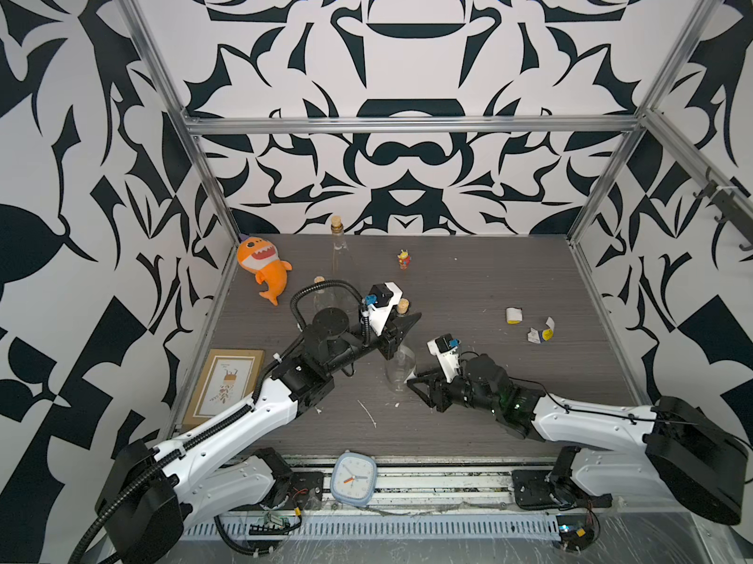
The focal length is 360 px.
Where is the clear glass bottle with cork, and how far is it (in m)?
(339, 269), 0.906 m
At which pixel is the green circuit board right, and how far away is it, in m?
(576, 532), 0.720 m
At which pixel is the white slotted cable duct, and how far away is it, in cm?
(456, 526), 72.1 cm
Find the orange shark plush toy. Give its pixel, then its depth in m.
(270, 271), 1.063 m
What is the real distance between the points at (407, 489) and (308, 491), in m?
0.212
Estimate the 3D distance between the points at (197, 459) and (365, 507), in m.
0.444
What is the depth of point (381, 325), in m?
0.614
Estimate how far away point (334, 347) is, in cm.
55.5
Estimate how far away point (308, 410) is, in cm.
56.3
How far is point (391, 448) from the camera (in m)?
0.814
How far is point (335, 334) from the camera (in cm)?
53.7
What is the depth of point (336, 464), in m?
0.756
